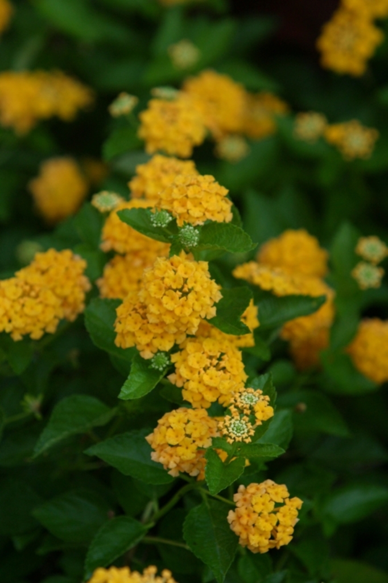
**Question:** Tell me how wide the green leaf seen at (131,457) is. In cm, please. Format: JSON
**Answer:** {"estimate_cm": 2.0}

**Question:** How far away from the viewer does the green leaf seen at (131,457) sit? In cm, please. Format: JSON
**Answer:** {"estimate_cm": 42.2}

